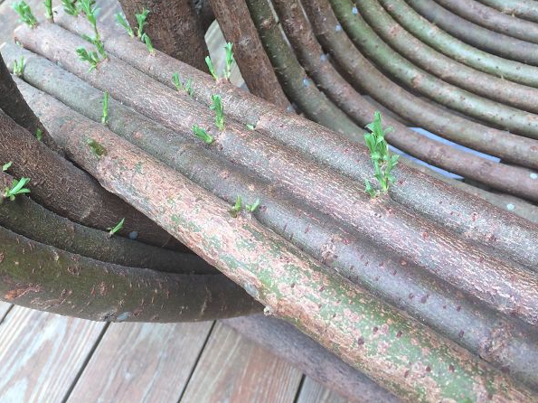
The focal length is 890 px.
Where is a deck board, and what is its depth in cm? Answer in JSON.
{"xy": [142, 362], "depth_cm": 102.8}
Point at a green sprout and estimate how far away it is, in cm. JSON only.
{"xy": [380, 157], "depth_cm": 69.8}
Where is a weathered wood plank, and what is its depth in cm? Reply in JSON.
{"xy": [30, 359], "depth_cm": 103.4}
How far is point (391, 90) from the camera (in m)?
1.03
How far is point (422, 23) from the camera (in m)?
1.07
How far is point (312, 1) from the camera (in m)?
0.99
